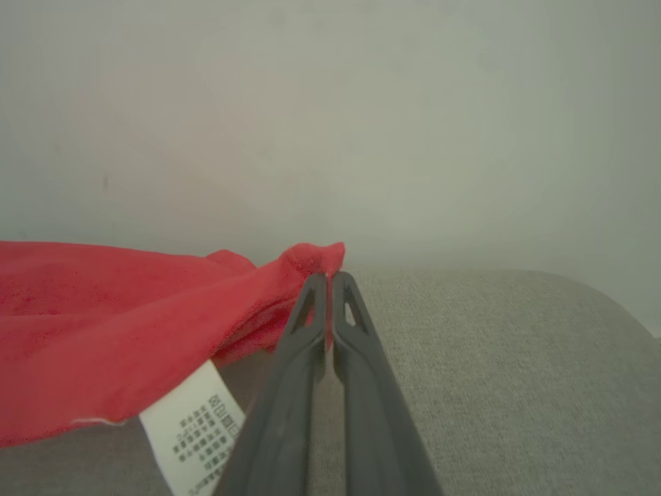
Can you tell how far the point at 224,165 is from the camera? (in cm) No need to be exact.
around 33cm
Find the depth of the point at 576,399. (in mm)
around 198mm
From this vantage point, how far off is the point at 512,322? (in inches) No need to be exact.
around 10in
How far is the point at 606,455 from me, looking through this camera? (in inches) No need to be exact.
around 7in
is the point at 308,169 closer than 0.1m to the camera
no
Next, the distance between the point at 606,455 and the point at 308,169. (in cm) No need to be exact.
around 30cm
